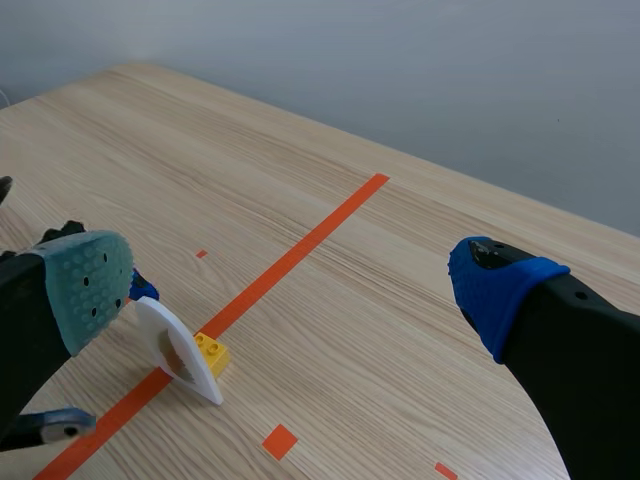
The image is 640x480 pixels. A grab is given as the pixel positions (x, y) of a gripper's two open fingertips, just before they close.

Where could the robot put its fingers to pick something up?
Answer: [[142, 346], [196, 320]]

